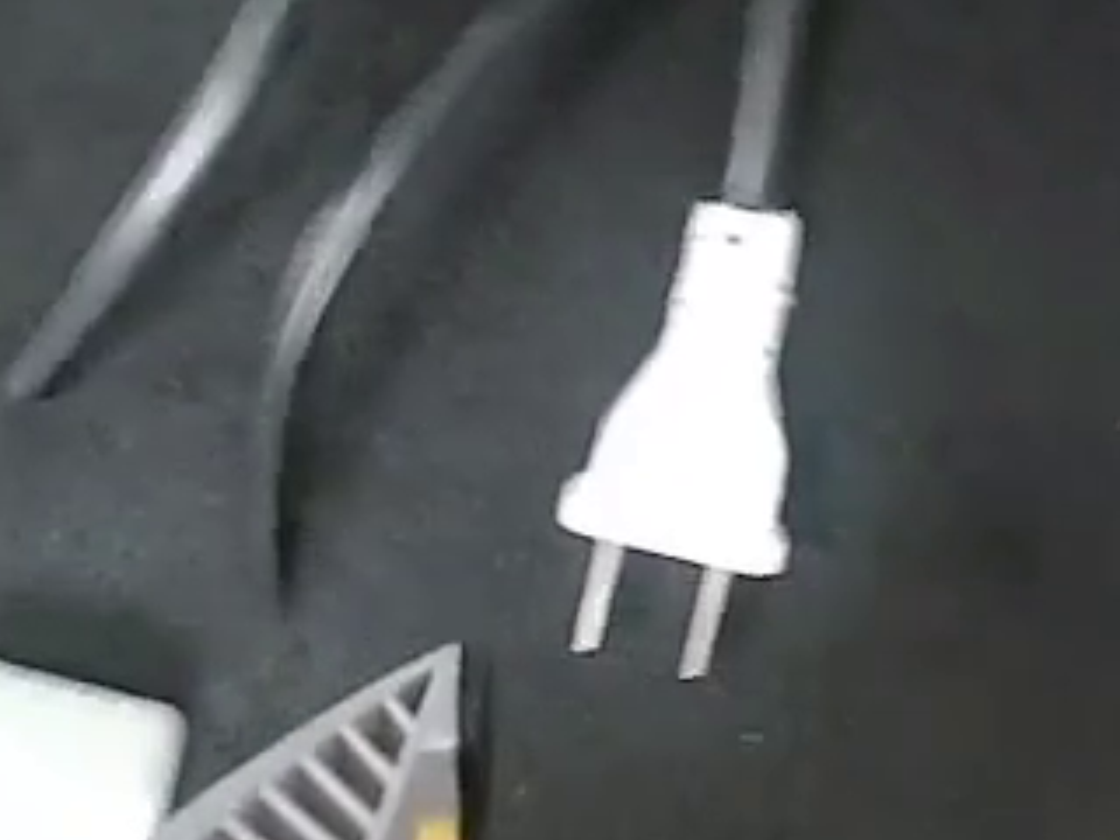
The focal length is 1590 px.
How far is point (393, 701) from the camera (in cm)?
12.1
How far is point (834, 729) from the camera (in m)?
0.202
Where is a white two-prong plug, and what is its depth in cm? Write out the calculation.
Pixel: (684, 474)
Opposite edges: (595, 435), (784, 442)
Apparent size = sqrt((784 - 595)^2 + (442 - 435)^2) = 189 px
True size ≈ 2.2 cm
Depth = focal length * true size / apparent size = 1590 * 2.2 / 189 = 18.5 cm
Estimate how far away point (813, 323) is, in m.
0.185
